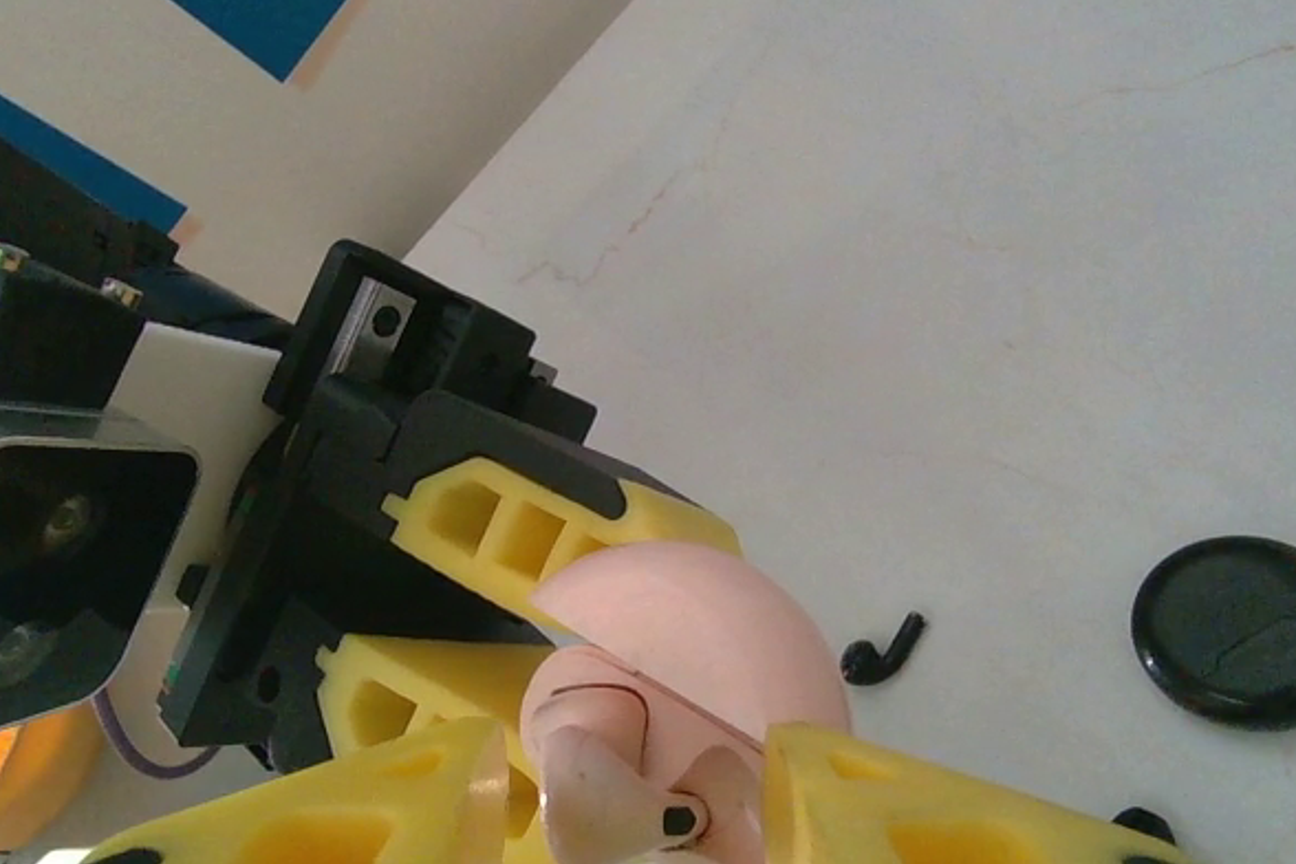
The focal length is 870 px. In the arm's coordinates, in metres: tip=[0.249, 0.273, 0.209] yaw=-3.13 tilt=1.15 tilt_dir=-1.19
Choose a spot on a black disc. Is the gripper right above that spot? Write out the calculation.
Black disc: at (1233, 631)
Where the gripper would land: (719, 782)
Gap right in the image ≈ 0.050 m
Gap up in the image ≈ 0.054 m
Image right, in the arm's axes = (cos(yaw), sin(yaw)) = (cos(-3.13), sin(-3.13)) = (-1.000, -0.012)
Image up, in the arm's axes = (-sin(yaw), cos(yaw)) = (0.012, -1.000)
Move = gap right × image right + gap up × image up = 0.050 × (-1.000, -0.012) + 0.054 × (0.012, -1.000) = (-0.049, -0.055) m
Target = tip + move = (0.249, 0.273) + (-0.049, -0.055) = (0.200, 0.218) m
Length of the move = √((-0.049)² + (-0.055)²) = 0.074 m
Lined up (within 0.02 m)? 0.074 ≥ 0.02, so no
